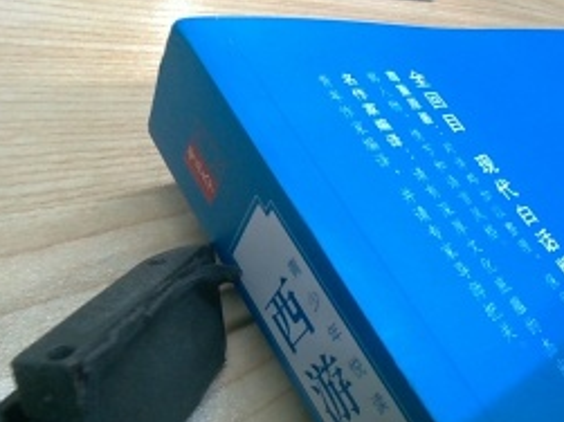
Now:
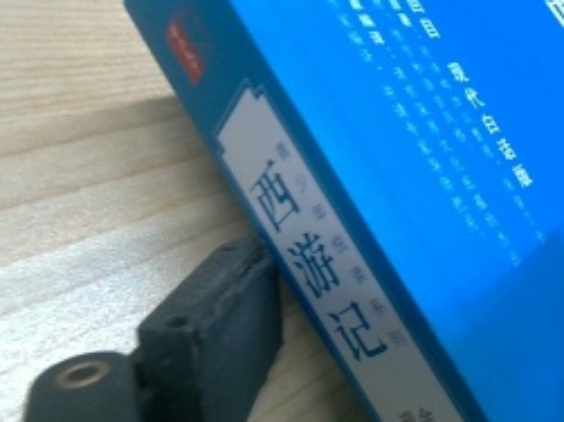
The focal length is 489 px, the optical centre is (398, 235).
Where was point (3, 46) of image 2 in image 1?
[37, 139]
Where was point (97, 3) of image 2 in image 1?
[135, 96]
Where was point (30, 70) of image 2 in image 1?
[61, 163]
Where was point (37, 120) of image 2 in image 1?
[62, 213]
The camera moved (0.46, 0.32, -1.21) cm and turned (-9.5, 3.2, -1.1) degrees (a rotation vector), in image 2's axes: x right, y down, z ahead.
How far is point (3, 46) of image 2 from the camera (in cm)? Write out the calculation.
Match in image 1: (37, 139)
Lens distortion: small
Corrected for the turn = (37, 139) rotated by (9.5, -3.2, 1.1) degrees = (-24, 36)
Parallax in x = -24 - 3 = -27 px
Pixels from centre = -24 - 398 = -422 px
Depth = (focal length * move right - pixels from centre * move ahead) / parallax = (489 * 0.46 - (-422) * (-1.21)) / (-27) = (224.94 - 510.62) / (-27) = -285.68 / (-27) = 10.6 cm
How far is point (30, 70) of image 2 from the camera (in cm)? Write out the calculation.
Match in image 1: (61, 163)
Lens distortion: small
Corrected for the turn = (61, 163) rotated by (9.5, -3.2, 1.1) degrees = (6, 65)
Parallax in x = 6 - 30 = -24 px
Pixels from centre = 6 - 398 = -392 px
Depth = (focal length * move right - pixels from centre * move ahead) / parallax = (489 * 0.46 - (-392) * (-1.21)) / (-24) = (224.94 - 474.32) / (-24) = -249.38 / (-24) = 10.4 cm
